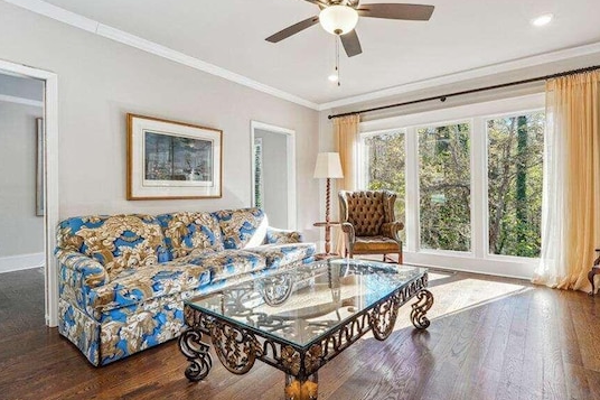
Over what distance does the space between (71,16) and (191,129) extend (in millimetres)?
1328

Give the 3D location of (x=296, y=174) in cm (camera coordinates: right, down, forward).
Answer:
(-5, -40, 509)

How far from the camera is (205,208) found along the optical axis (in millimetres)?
3843

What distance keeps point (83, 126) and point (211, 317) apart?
2222 mm

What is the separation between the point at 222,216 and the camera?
370 centimetres

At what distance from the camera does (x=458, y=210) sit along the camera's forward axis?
4.28 m

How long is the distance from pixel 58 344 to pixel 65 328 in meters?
0.12

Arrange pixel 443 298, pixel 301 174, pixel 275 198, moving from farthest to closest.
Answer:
pixel 275 198
pixel 301 174
pixel 443 298

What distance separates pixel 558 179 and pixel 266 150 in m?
4.57

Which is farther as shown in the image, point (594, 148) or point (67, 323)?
point (594, 148)

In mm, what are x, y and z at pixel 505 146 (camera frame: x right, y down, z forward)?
(2569, -670, 3919)

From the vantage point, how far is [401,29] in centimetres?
295

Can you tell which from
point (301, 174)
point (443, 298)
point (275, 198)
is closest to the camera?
point (443, 298)

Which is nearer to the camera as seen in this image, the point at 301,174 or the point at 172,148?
the point at 172,148

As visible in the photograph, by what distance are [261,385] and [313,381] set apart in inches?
23.2

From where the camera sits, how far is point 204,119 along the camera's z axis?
3811 mm

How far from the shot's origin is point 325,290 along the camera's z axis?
2.11 m

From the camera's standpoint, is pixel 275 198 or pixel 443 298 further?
pixel 275 198

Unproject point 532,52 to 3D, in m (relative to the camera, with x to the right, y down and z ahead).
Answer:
(2.53, -1.61, 3.39)

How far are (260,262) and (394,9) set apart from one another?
2.24m

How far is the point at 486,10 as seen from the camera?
8.53 ft

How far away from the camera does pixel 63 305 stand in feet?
8.40

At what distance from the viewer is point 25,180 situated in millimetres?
4835
